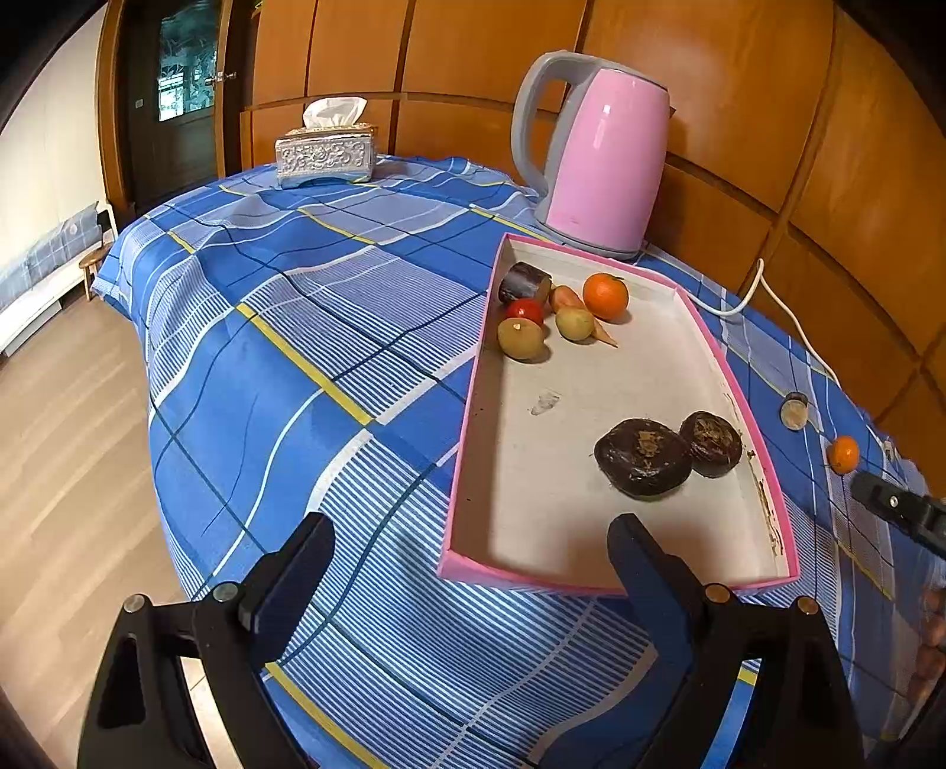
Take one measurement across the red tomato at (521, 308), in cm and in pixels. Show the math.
Physical size ~ 2.5 cm
Edge pixels: (508, 306), (543, 314)
Size in pixels = sqrt((543 - 508)**2 + (314 - 306)**2) = 36 px
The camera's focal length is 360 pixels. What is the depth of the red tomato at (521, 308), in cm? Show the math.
Distance from the camera = focal length * physical size / size in pixels = 360 * 2.5 / 36 = 25.0 cm
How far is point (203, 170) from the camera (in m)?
1.52
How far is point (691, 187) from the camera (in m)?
0.40
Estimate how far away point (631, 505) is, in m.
0.17
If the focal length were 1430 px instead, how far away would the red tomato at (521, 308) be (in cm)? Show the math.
Distance from the camera = focal length * physical size / size in pixels = 1430 * 2.5 / 36 = 99.3 cm
